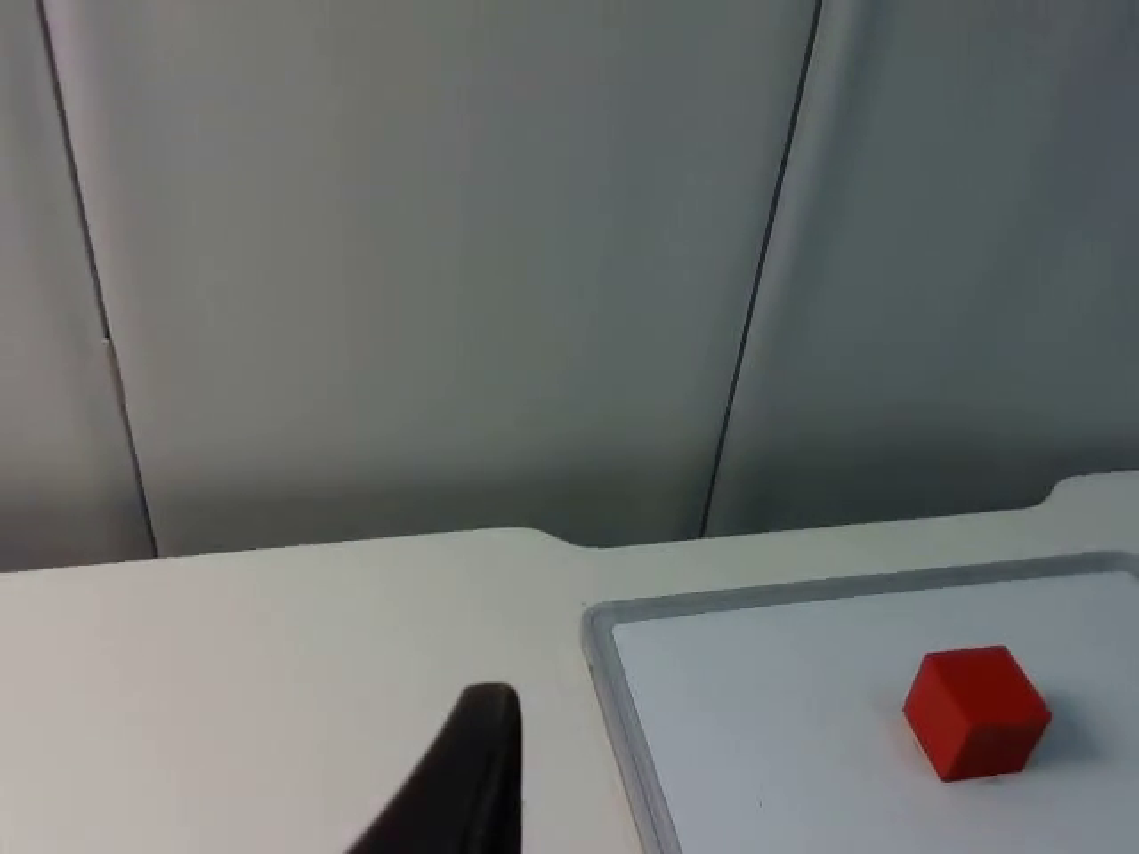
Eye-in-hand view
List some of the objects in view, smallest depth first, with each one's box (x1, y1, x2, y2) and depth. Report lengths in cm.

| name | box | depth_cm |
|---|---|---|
| red cube | [904, 646, 1052, 781] | 56.9 |
| white board with gray frame | [584, 553, 1139, 854] | 62.1 |

